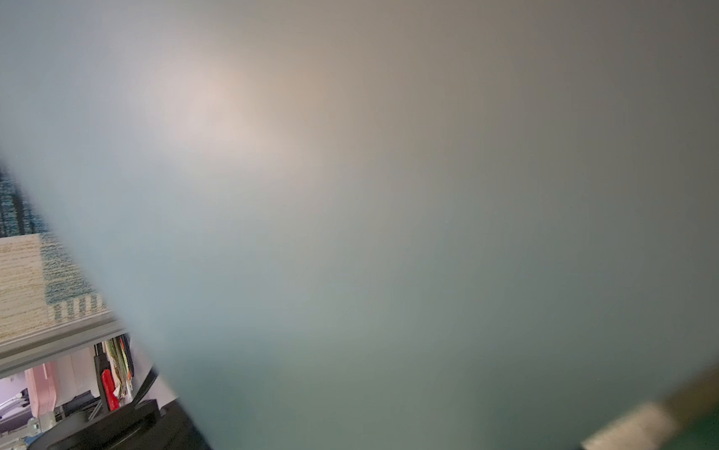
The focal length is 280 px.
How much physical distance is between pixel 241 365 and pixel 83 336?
553 millimetres

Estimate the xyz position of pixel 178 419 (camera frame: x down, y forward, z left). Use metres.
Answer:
(0.083, 0.133, 0.083)

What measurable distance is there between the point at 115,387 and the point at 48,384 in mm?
105

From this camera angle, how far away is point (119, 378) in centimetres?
54.6

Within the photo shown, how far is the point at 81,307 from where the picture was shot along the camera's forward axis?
45.5 centimetres

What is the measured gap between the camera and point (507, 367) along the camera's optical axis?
0.095 meters

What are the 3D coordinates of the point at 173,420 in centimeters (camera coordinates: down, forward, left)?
(8.4, 13.4, 8.7)

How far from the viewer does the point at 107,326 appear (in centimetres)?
49.7

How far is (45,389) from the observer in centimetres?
52.3

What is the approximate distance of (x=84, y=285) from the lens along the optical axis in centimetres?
43.8

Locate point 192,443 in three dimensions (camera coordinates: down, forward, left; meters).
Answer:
(0.047, 0.068, 0.039)

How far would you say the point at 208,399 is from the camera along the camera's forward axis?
75 mm

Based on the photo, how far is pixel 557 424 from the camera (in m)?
0.092

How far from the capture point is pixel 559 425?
9.2cm
